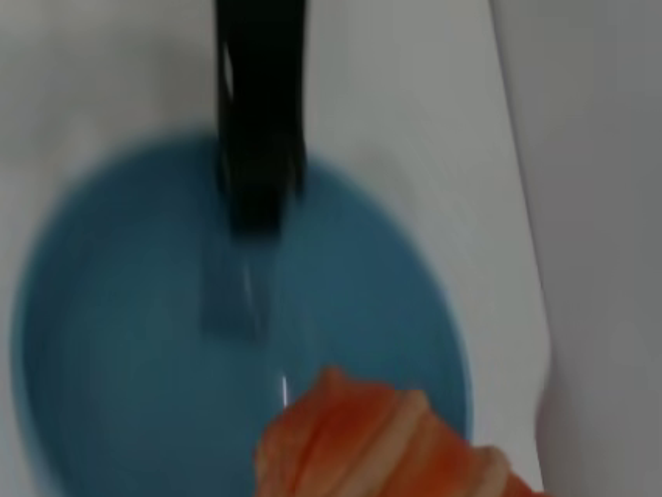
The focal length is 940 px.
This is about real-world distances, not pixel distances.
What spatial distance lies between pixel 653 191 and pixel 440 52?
0.154 metres

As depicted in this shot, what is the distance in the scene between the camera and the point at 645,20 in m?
0.470

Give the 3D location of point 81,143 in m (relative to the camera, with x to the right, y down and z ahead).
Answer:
(-0.103, -0.043, 0.389)

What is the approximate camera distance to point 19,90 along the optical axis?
15.08 inches

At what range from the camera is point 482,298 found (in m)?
0.482

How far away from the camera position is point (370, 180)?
472mm

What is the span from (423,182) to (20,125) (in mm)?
208

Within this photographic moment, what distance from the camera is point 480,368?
46.2cm

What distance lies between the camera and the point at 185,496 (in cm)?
34.8

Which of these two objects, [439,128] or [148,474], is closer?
[148,474]

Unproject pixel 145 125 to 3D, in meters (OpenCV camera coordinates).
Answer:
(-0.081, -0.054, 0.410)

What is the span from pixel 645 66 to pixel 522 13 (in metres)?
0.105

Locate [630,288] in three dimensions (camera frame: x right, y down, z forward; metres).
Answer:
(0.143, 0.019, 0.456)

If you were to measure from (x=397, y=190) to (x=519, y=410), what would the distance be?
12.5 centimetres

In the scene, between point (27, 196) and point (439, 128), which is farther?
point (439, 128)

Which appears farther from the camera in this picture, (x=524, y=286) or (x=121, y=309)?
(x=524, y=286)

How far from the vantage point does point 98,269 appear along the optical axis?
36.4cm

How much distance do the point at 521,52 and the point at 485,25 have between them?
0.040 m

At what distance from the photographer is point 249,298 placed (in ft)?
1.299

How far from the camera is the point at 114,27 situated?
422 mm

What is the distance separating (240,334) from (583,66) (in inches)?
9.58
